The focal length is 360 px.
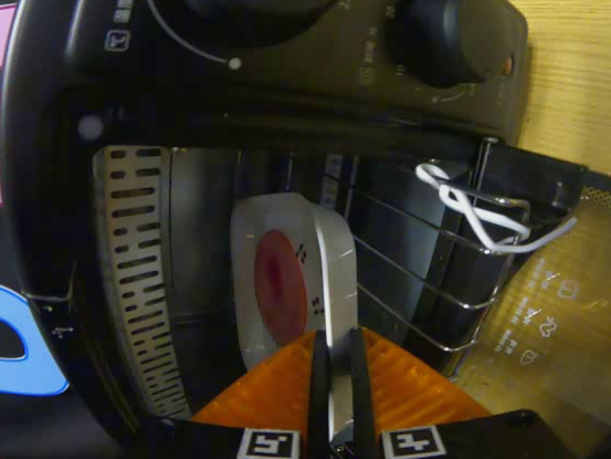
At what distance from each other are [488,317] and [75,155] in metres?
0.21

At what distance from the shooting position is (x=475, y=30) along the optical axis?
83 mm

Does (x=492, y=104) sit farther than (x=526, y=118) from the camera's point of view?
No

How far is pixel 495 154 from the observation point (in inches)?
5.01

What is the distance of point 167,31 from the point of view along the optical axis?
59 mm

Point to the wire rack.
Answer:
(422, 261)

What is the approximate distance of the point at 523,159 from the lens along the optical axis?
0.12 meters

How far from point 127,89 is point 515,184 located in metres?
0.14

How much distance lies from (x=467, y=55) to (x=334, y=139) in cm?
5.0

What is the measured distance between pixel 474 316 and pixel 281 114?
0.13 metres

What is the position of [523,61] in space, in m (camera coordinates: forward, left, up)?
(0.124, -0.097, 0.085)

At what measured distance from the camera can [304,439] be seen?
76 mm

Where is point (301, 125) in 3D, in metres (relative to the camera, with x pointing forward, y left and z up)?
(0.091, 0.002, 0.031)

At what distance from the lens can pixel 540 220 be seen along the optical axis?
0.12 m

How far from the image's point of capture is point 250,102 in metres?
0.08

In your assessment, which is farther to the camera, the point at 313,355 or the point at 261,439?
the point at 313,355

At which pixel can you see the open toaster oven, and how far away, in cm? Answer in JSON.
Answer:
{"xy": [290, 29], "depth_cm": 6.6}

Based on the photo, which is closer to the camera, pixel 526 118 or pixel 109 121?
pixel 109 121

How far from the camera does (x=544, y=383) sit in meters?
0.16
